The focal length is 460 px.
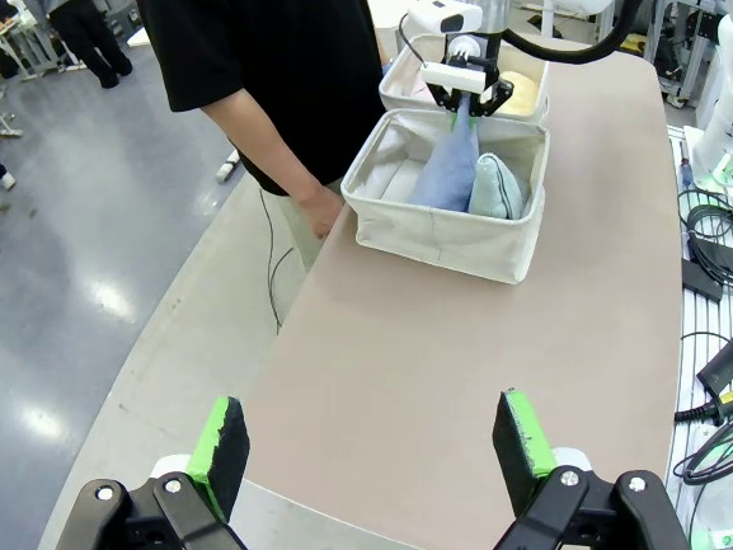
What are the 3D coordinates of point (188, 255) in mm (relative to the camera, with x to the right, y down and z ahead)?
(-794, -87, 1955)

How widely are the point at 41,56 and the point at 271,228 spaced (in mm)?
4052

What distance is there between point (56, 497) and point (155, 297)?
38.71 inches

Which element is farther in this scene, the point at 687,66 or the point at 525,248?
the point at 687,66

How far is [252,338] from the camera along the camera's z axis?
65.82 inches

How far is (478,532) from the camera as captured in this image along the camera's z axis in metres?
0.492

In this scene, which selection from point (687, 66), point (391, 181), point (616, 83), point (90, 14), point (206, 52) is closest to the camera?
point (206, 52)

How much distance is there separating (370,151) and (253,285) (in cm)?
119.5

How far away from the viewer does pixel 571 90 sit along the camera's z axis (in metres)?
0.904

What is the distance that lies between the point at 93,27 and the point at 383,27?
2757 mm

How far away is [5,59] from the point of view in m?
3.555

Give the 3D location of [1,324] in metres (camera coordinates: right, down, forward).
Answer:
(-1.993, 0.263, 1.946)

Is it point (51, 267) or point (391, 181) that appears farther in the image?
point (51, 267)

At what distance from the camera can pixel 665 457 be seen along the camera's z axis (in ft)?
1.613

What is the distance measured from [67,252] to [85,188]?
497mm

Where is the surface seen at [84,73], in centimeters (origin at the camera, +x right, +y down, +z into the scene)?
(-265.4, -192.4, 348.2)

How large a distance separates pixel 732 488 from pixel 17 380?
2.621m

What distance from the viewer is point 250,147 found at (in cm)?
73.6

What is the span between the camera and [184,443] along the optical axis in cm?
147.9

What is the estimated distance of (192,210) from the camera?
6.947 feet

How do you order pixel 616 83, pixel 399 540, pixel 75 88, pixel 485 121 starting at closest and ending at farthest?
pixel 399 540
pixel 485 121
pixel 616 83
pixel 75 88

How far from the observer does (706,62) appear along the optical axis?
1.967m

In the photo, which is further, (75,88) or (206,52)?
(75,88)
